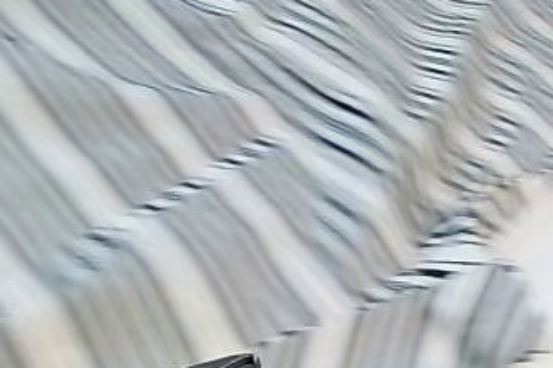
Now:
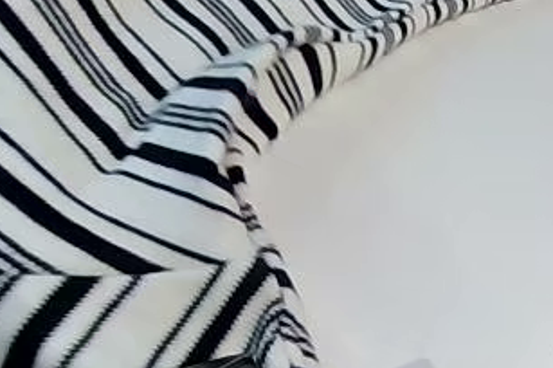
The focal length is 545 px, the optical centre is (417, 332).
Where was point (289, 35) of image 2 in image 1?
[507, 177]
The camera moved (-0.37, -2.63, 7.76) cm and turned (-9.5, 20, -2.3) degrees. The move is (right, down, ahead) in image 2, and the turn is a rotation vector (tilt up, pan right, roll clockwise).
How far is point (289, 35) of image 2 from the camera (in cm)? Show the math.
Match in image 1: (507, 177)
Lens distortion: small
Corrected for the turn = (507, 177) rotated by (9.5, -20, 2.3) degrees = (323, 72)
Parallax in y = 72 − 35 = 37 px
Pixels from centre = 72 − 332 = -260 px
Depth = (focal length × move down − pixels from centre × move ahead) / parallax = (545 × (-2.63) − (-260) × 7.76) / 37 = (-1433.35 − (-2017.6)) / 37 = 584.25 / 37 = 15.8 cm
